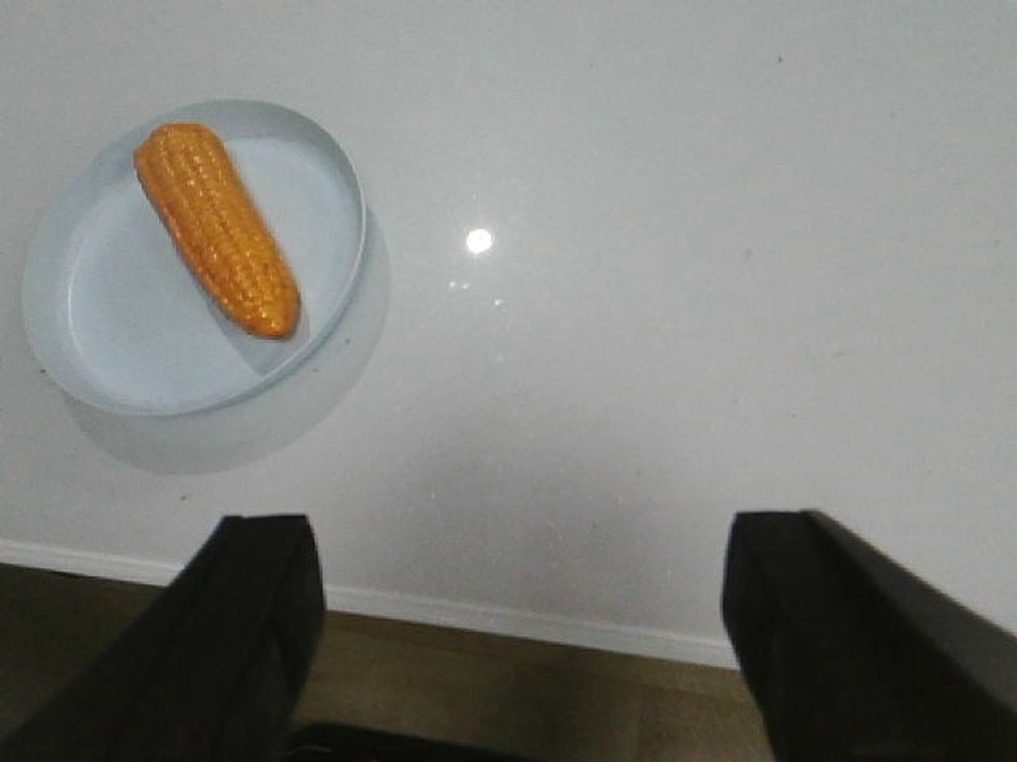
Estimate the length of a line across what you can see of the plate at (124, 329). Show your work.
Actual span ≈ 18.5 cm
Edges: (41, 364), (349, 159)
Apparent span = sqrt((349 - 41)^2 + (364 - 159)^2) = 370 px
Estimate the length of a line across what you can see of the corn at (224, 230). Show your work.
Actual span ≈ 4.0 cm
Edges: (182, 253), (257, 213)
Apparent span = sqrt((257 - 182)^2 + (253 - 213)^2) = 85 px
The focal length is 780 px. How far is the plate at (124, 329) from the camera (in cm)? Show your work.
Distance from the camera = focal length * actual span / apparent span = 780 * 18.5 / 370 = 39.0 cm
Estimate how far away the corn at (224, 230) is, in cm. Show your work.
Distance from the camera = focal length * actual span / apparent span = 780 * 4.0 / 85 = 36.7 cm
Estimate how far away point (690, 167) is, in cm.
39.9
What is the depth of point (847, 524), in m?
0.323
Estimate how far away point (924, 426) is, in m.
0.333
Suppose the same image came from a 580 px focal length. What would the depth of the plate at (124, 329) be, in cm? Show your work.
Distance from the camera = focal length * actual span / apparent span = 580 * 18.5 / 370 = 29.0 cm
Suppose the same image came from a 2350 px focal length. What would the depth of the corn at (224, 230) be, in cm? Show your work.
Distance from the camera = focal length * actual span / apparent span = 2350 * 4.0 / 85 = 110.6 cm
